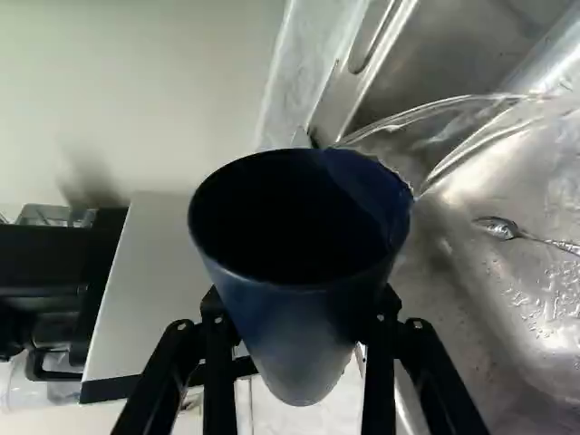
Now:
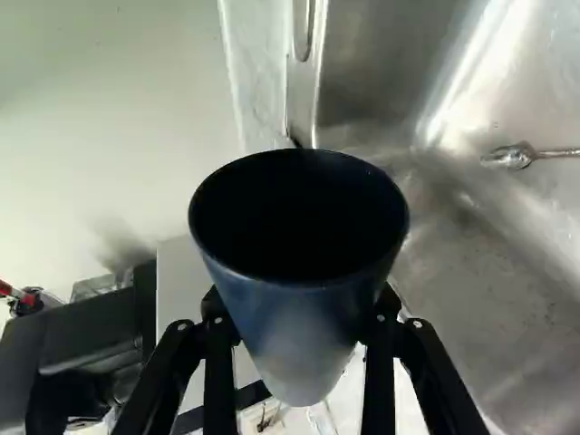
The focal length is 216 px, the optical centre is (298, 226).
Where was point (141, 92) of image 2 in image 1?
[179, 34]
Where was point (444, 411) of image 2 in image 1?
on the gripper
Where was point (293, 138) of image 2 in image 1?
[312, 137]
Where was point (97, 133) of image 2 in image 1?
[113, 56]
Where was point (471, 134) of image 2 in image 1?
[470, 197]
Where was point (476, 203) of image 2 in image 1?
[453, 253]
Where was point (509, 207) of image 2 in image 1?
[480, 268]
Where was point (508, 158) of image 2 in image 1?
[496, 228]
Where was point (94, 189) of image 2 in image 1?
[85, 113]
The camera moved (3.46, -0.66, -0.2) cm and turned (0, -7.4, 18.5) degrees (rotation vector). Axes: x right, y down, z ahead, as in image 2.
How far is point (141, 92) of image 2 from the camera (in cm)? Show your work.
Match in image 1: (179, 34)
Lens distortion: too large to triangulate
Estimated depth ≈ 34.7 cm
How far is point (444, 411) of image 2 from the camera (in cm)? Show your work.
Match in image 1: it moves with the camera, so can't triangulate
Estimated depth ≈ 8.3 cm
